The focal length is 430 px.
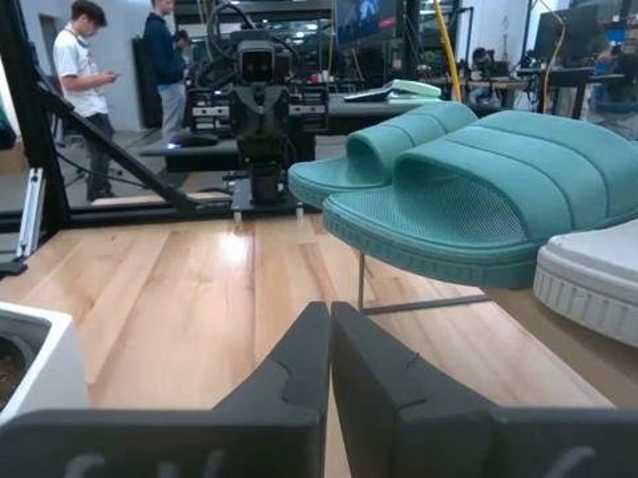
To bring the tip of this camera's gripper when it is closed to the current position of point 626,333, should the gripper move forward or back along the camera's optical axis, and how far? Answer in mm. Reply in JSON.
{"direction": "forward", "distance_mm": 35}

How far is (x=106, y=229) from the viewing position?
0.722 m

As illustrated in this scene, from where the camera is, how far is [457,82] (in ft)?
3.411

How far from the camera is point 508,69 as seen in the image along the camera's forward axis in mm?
4956

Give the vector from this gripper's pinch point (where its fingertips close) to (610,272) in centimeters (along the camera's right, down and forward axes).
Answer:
(9.3, -0.8, 3.9)

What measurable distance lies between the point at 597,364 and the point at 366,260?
0.426 meters

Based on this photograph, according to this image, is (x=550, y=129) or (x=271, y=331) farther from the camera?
(x=271, y=331)

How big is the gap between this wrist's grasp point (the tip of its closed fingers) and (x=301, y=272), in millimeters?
439

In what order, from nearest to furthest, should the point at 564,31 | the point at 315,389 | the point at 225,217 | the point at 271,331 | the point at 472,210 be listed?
the point at 315,389 → the point at 472,210 → the point at 271,331 → the point at 225,217 → the point at 564,31

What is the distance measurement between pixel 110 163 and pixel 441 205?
71.3 centimetres

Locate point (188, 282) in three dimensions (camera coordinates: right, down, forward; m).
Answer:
(-0.164, 0.054, 0.528)

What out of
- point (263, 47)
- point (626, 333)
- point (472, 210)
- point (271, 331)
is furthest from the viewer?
point (263, 47)

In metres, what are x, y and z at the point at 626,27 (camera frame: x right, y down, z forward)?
(3.302, -2.280, 4.806)

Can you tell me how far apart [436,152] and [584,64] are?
496.6cm

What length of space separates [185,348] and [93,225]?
44.4 centimetres

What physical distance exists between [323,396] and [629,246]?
0.158 metres

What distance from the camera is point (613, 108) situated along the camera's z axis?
5.062 metres

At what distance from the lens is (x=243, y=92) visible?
54.4cm

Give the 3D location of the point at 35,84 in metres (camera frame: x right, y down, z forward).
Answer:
(-0.433, -0.237, 0.629)

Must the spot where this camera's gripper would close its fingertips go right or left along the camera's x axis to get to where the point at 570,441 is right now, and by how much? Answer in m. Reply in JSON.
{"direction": "right", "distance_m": 0.017}

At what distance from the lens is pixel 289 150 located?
73.3cm

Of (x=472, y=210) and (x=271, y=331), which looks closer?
(x=472, y=210)

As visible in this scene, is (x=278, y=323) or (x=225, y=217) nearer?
(x=278, y=323)

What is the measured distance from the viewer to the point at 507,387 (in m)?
0.350

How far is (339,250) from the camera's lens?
612 mm

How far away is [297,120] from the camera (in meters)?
0.590
